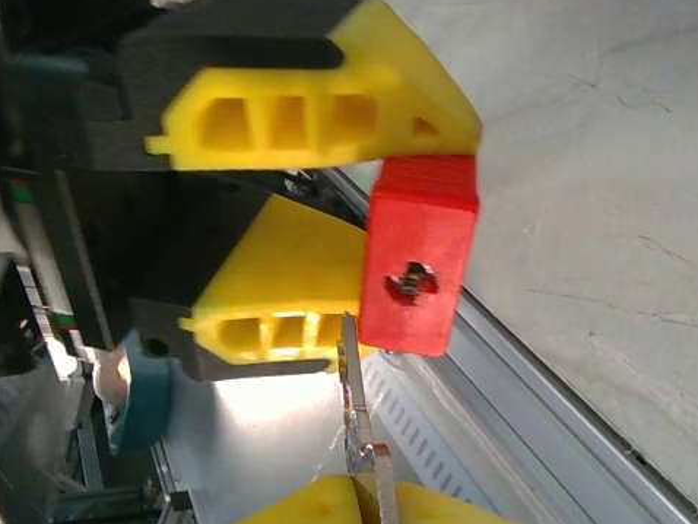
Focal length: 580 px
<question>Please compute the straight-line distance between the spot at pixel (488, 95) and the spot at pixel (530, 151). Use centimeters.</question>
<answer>6 cm</answer>
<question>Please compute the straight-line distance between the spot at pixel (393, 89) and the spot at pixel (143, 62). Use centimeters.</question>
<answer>4 cm</answer>
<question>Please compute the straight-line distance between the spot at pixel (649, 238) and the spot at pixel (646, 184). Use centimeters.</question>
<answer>3 cm</answer>
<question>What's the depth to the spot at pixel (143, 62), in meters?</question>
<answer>0.10 m</answer>
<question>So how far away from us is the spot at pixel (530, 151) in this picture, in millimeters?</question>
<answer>369 mm</answer>
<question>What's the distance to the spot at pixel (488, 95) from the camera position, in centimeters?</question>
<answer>40 cm</answer>
